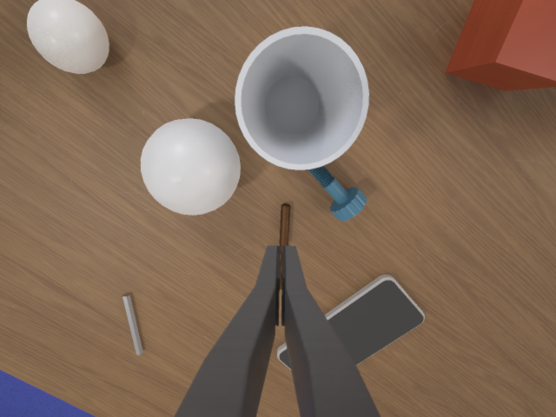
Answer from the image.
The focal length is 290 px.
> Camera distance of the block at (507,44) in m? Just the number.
0.16
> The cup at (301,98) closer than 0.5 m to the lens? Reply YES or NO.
YES
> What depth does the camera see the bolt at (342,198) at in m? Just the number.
0.23
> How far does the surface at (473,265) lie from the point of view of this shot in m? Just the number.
0.27
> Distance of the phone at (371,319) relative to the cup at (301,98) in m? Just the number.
0.21
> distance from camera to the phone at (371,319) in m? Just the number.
0.28
